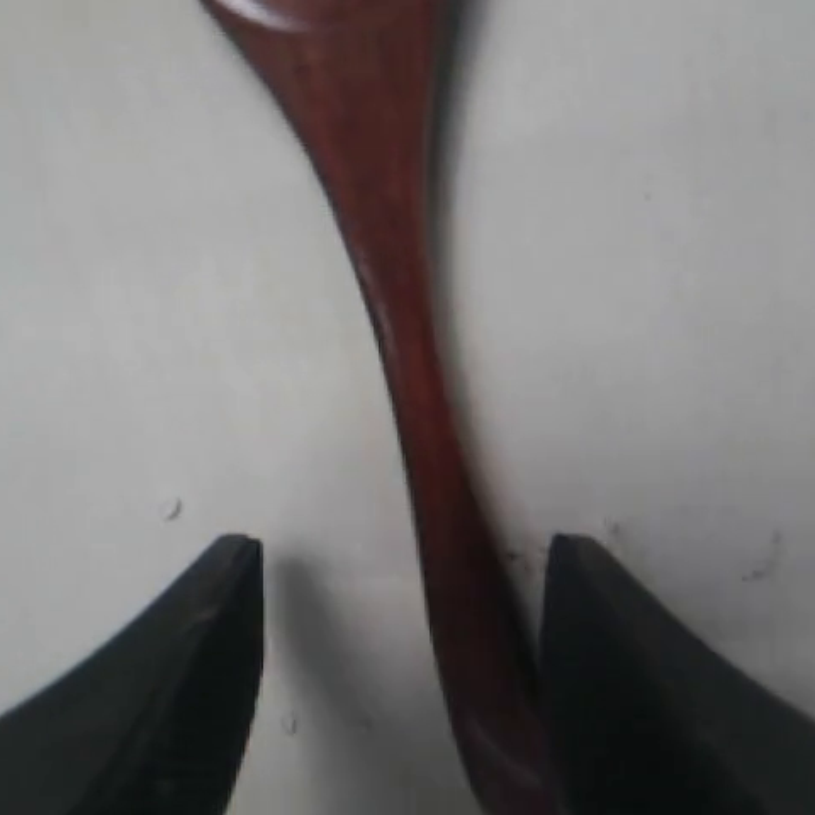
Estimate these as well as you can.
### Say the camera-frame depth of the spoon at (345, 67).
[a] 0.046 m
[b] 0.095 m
b

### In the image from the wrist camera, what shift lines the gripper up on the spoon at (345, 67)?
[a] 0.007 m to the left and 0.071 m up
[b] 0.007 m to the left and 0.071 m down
a

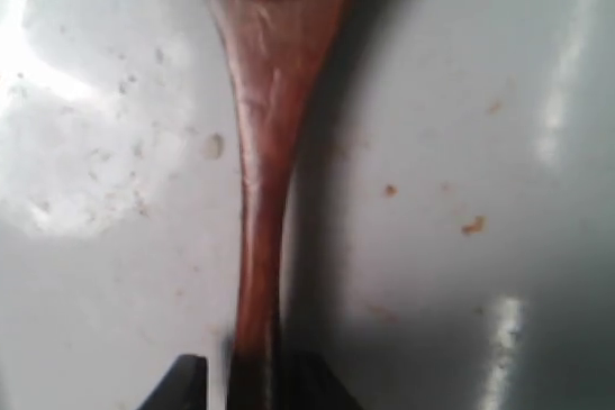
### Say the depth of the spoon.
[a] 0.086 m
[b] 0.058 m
a

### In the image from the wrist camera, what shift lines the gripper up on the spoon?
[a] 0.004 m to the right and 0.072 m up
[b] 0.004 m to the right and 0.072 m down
a

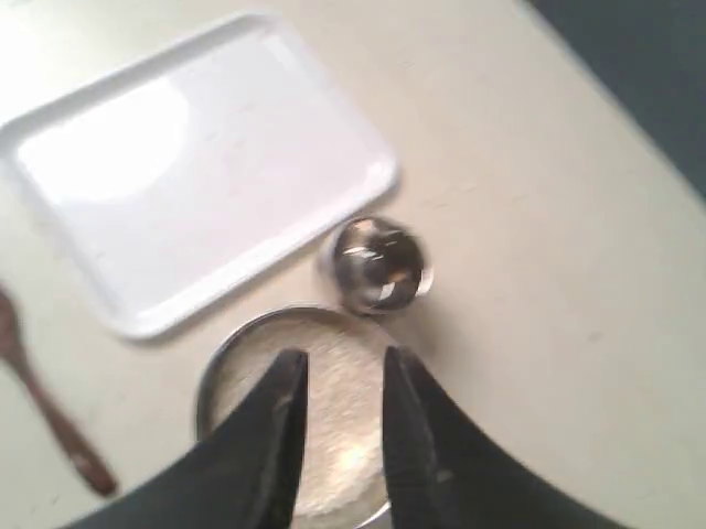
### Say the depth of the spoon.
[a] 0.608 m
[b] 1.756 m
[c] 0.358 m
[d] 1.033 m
c

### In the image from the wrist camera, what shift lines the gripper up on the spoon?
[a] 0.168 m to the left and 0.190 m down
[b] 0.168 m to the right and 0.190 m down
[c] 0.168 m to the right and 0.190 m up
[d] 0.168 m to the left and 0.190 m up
a

